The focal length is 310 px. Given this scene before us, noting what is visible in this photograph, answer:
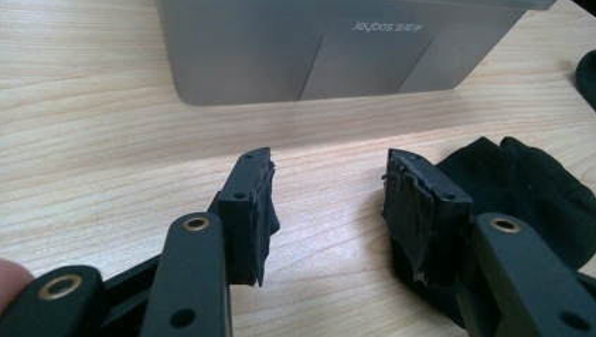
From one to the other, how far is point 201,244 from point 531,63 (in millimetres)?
380

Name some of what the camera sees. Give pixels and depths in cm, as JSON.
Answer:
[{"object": "bin", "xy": [339, 41], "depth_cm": 15.9}]

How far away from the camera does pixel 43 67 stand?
0.162 metres

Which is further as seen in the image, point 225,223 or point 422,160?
point 422,160

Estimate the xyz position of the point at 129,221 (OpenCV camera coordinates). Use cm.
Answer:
(-7.0, 2.2, 12.7)

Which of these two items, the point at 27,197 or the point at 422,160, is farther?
the point at 27,197

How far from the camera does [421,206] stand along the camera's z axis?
0.274 feet

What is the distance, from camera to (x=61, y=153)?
5.41 inches

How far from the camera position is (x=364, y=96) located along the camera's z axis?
211 millimetres

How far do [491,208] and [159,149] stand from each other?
0.180 meters

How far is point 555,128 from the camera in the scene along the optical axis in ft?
0.819

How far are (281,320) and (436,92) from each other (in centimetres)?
20.2

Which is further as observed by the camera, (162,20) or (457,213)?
(162,20)

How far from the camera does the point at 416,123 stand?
0.209 m

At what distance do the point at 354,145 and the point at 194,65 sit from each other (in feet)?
0.320

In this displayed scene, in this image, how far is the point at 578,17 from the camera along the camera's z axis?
43.8 centimetres

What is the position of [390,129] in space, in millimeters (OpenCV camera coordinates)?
(60, -25, 199)

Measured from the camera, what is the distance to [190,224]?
7.2 centimetres
